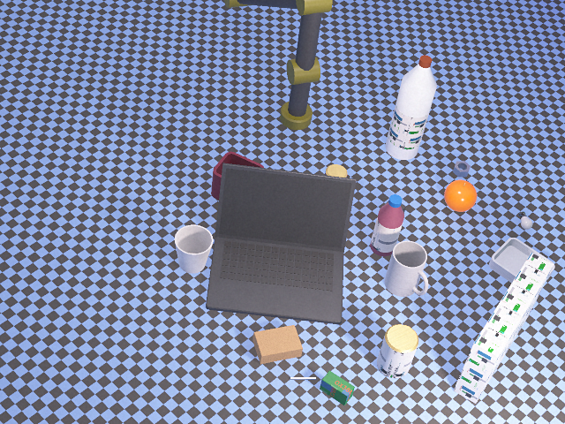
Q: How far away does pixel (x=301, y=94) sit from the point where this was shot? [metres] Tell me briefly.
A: 2.76 m, roughly.
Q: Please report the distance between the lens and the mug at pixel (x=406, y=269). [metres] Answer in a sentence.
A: I'd say 2.43 m.
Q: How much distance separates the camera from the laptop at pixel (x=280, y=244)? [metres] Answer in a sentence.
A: It's roughly 2.56 m from the lens.
